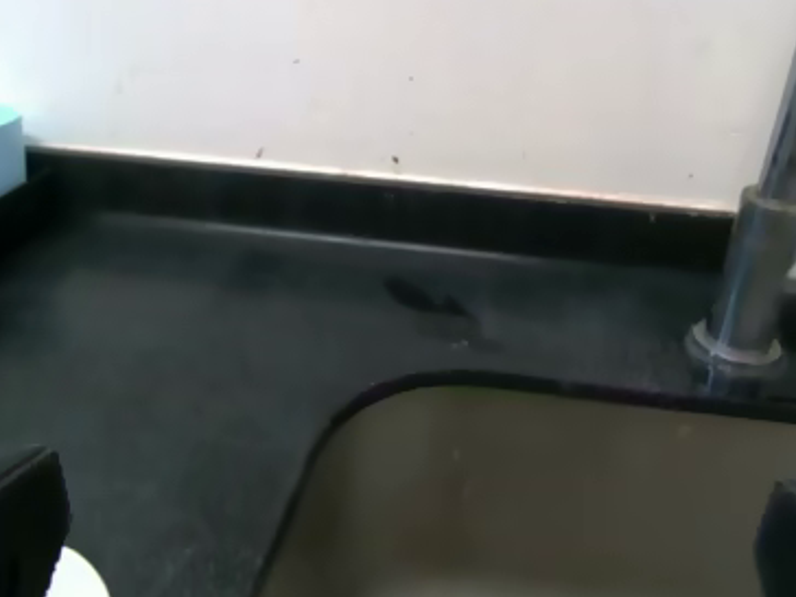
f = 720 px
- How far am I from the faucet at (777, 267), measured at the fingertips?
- approx. 34.9 cm
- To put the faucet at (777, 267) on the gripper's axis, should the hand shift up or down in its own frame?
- down
